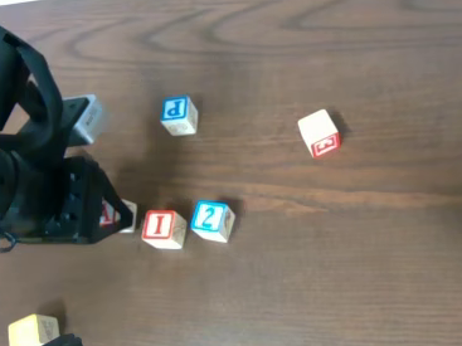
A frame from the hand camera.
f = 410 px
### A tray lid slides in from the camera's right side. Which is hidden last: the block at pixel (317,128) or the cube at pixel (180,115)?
The cube.

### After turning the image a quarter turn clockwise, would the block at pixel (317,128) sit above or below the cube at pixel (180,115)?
Below.

